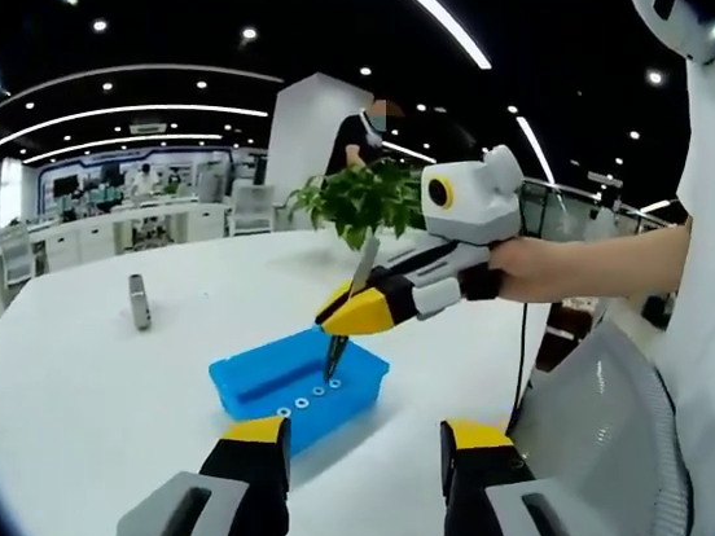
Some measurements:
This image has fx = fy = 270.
The picture puts the spot at [409, 192] at a depth of 78.3 cm.
Measured from the camera, the spot at [338, 471] is 19.7 cm away.
The front-to-back separation from the spot at [455, 233] back to the spot at [320, 111] is 265.1 cm.
Of the spot at [411, 313] and the spot at [452, 427], the lower depth value goes to the spot at [452, 427].
The spot at [288, 143] sits 320.8 cm from the camera.
